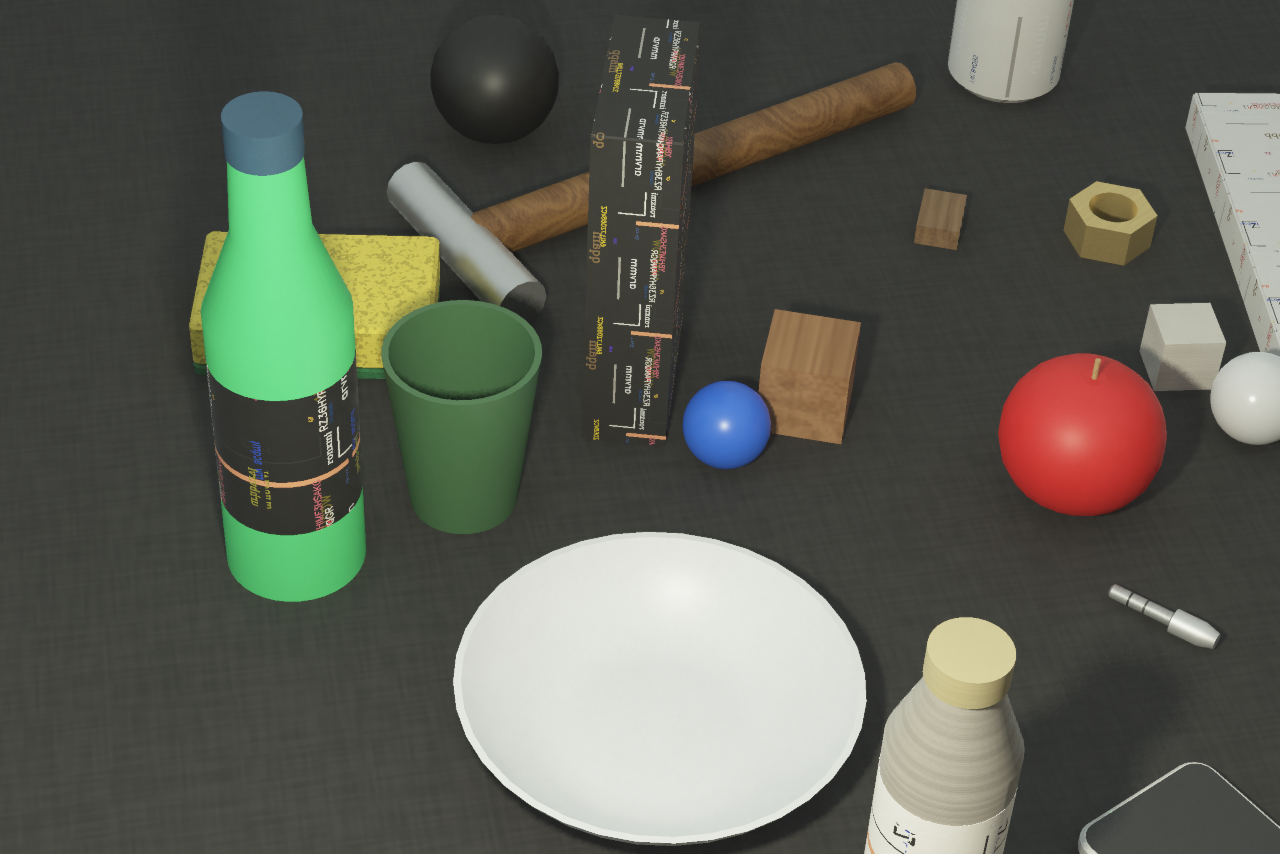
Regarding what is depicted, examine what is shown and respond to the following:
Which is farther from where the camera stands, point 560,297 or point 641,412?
point 560,297

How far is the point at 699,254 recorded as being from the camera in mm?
1235

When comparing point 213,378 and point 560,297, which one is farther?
point 560,297

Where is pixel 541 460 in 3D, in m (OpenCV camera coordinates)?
(-0.045, 0.015, 1.120)

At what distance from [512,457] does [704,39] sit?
402mm

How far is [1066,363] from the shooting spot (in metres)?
1.083

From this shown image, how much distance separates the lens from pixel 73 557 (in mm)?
1064

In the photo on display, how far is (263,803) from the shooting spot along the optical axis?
970mm

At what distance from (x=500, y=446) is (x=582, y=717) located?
0.405 feet

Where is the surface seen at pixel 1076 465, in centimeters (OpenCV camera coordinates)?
(18.8, 1.7, 106.3)

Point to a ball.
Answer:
(494, 79)

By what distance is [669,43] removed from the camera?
1068mm

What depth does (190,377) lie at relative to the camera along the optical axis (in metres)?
1.153

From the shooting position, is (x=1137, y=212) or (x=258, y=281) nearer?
(x=258, y=281)

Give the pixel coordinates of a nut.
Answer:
[1110,223]

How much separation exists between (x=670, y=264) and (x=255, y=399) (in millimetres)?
194

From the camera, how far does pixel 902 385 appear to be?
1168 mm

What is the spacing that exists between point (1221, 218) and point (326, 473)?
0.512 meters

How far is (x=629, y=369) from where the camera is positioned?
1.100 m
